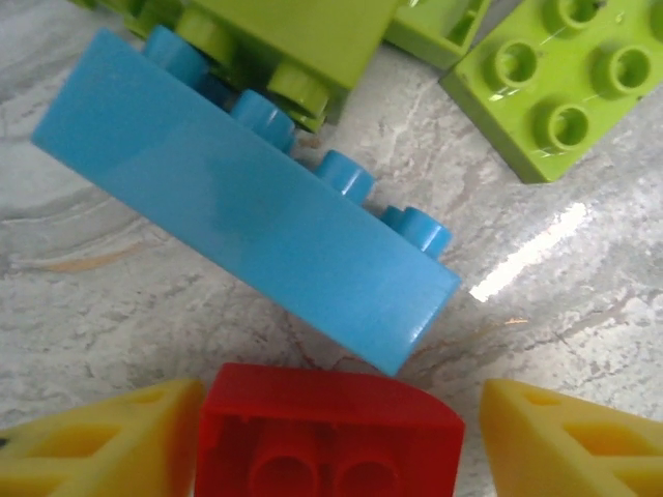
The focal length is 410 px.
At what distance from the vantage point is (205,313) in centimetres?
9.2

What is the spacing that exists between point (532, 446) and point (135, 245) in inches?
3.46

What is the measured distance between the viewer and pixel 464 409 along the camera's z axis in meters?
0.10

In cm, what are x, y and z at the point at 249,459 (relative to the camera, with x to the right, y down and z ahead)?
(-1.6, 3.8, 7.4)

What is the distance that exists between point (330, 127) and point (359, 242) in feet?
0.13

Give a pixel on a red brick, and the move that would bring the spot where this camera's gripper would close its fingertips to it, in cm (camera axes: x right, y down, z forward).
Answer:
[332, 436], offset (-0.2, 0.1, -1.5)

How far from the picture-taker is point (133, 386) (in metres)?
0.09

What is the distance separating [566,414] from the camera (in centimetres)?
7.1

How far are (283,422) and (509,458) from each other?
0.148ft

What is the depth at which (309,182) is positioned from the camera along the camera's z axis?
0.194 feet

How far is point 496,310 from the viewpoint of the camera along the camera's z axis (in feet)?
0.32

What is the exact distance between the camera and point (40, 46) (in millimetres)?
83

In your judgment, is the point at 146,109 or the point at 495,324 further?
the point at 495,324

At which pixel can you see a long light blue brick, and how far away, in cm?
[250, 207], 5.9 cm

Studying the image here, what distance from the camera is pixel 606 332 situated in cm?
9.9

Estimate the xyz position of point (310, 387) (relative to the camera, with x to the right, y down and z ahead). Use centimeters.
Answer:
(-0.5, 2.8, 8.2)

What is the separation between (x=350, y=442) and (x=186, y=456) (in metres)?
0.04

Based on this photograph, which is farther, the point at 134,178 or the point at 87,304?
the point at 87,304
